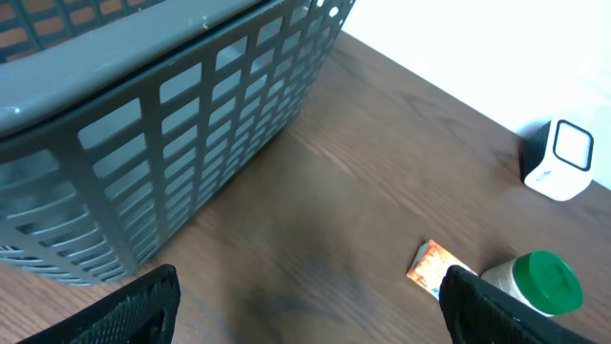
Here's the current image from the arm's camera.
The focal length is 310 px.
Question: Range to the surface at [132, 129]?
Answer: 13.2 cm

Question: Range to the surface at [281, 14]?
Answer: 17.3 cm

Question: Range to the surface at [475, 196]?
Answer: 49.3 cm

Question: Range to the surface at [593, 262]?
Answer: 48.2 cm

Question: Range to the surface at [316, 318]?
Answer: 32.4 cm

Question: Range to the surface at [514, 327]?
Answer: 6.3 cm

